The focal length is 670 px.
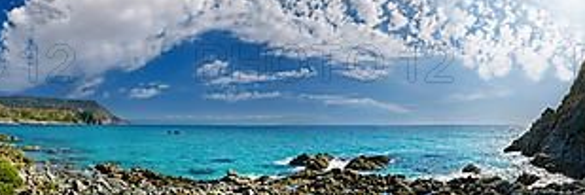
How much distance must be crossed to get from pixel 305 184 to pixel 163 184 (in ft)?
29.8

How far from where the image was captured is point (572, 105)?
52.8m

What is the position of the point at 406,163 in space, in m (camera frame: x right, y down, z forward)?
(11.29, 6.58, 65.81)

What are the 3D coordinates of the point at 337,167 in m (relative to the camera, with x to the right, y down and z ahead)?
(4.15, 6.28, 60.35)

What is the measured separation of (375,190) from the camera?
136 ft

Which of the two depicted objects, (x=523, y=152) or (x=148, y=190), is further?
(x=523, y=152)

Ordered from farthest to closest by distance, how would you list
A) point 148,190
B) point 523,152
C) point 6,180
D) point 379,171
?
point 523,152
point 379,171
point 148,190
point 6,180

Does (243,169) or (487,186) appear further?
(243,169)

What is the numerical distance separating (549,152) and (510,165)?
6329mm

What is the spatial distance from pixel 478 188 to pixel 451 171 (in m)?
17.3

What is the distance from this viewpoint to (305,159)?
63576mm

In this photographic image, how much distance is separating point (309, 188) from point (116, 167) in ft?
59.0

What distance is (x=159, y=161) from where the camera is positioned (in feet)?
226

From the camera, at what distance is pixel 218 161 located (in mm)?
70816

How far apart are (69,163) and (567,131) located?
41533 millimetres

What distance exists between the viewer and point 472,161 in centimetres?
6439

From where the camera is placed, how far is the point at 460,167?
59.3m

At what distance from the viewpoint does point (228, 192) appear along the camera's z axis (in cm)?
3933

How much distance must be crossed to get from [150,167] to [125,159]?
36.8ft

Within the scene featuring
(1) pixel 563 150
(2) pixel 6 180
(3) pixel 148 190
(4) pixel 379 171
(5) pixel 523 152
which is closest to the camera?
(2) pixel 6 180

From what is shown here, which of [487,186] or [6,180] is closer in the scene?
[6,180]

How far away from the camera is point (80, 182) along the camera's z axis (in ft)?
97.9

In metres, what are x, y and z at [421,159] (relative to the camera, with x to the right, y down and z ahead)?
(13.87, 6.74, 71.21)
